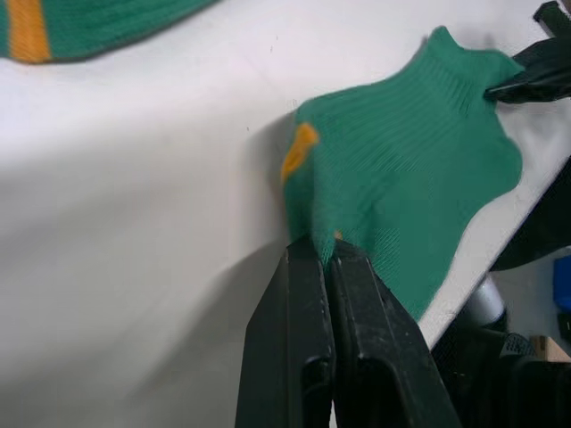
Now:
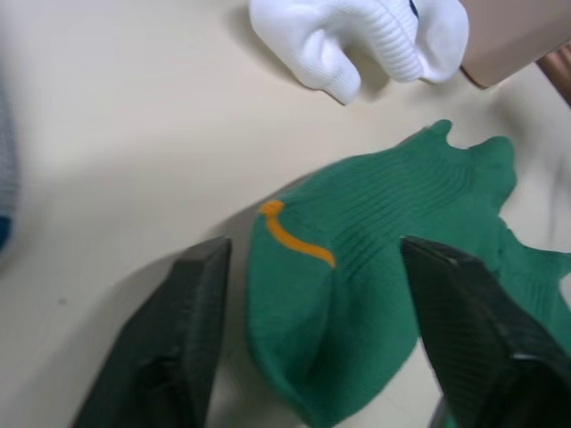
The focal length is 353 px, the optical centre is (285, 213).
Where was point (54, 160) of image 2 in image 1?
out of view
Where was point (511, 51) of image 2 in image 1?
out of view
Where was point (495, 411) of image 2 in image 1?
on the gripper
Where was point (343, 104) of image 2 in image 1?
out of view
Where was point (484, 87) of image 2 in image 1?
out of view
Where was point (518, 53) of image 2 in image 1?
out of view
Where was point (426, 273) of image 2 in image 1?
on the gripper
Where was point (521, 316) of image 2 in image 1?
on the gripper
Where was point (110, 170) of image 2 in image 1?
out of view
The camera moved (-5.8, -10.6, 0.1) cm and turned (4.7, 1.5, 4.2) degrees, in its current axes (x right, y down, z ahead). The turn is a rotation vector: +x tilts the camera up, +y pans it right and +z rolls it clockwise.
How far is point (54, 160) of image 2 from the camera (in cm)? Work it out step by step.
Same point in image 1: out of view, so can't triangulate
Depth ≈ 9.9 cm
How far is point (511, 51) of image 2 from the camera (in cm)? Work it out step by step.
Same point in image 1: out of view, so can't triangulate
Depth ≈ 29.5 cm
